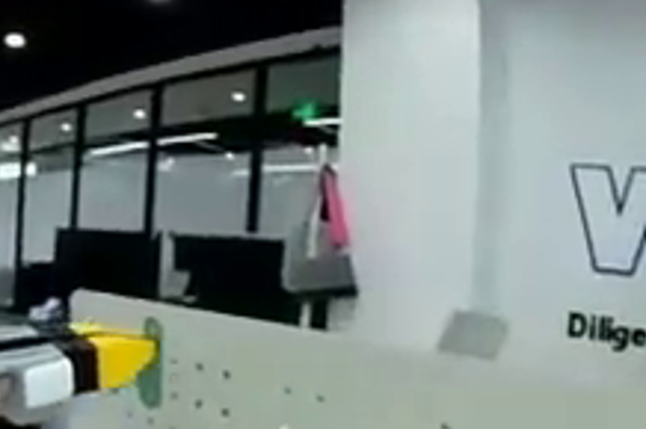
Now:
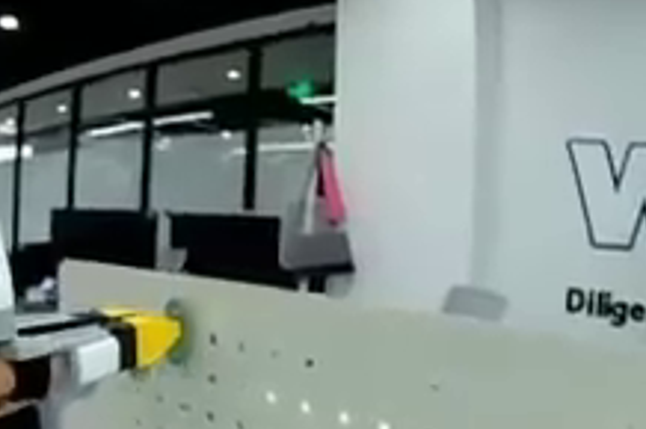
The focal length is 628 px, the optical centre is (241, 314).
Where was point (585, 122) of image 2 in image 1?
[588, 147]
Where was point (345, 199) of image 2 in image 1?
[348, 223]
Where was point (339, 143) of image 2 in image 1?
[343, 166]
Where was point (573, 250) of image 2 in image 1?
[575, 274]
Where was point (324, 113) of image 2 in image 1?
[328, 136]
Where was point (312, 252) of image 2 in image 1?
[315, 276]
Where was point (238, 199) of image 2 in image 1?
[241, 221]
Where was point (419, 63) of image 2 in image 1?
[424, 88]
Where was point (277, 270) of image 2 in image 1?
[279, 293]
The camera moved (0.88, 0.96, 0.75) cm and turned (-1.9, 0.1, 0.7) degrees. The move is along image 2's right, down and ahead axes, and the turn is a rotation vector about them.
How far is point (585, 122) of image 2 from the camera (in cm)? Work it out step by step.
Match in image 1: (588, 147)
Lens distortion: too large to triangulate
Estimated depth ≈ 227.1 cm
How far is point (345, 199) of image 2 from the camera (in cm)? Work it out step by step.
Match in image 1: (348, 223)
Lens distortion: small
With the camera's turn undone = (348, 223) rotated by (1.9, -0.1, -0.7) degrees = (346, 200)
Shift in x = 346 - 345 = 1 px, too small to triangulate
Estimated depth ≈ 279.9 cm
